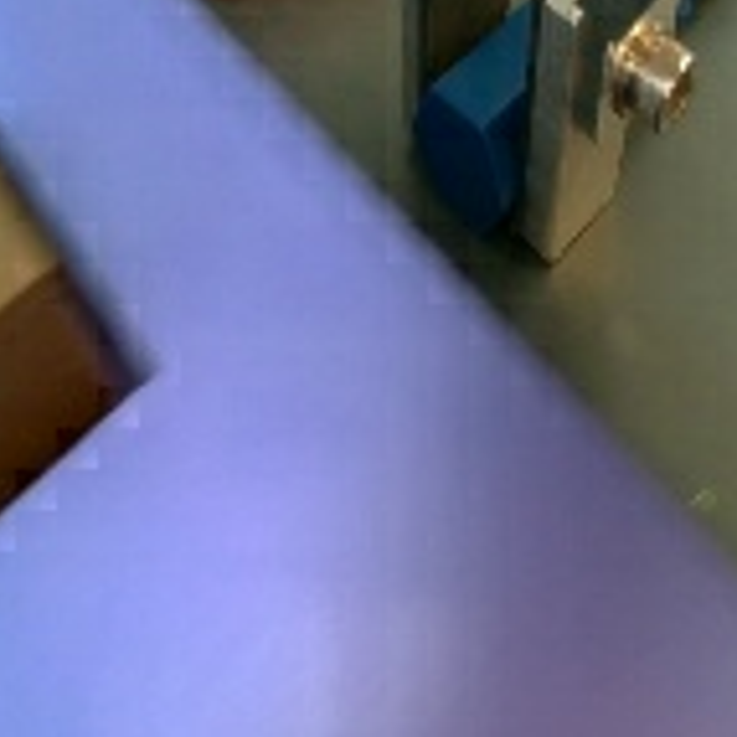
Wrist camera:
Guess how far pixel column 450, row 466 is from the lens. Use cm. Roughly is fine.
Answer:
6 cm
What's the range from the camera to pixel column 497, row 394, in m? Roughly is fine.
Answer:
0.07 m
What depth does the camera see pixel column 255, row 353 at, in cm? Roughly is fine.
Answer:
7 cm
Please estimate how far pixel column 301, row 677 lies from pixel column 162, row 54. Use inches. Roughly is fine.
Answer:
2 in
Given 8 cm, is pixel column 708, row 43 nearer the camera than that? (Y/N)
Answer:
N
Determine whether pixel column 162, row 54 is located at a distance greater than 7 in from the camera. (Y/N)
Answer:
N
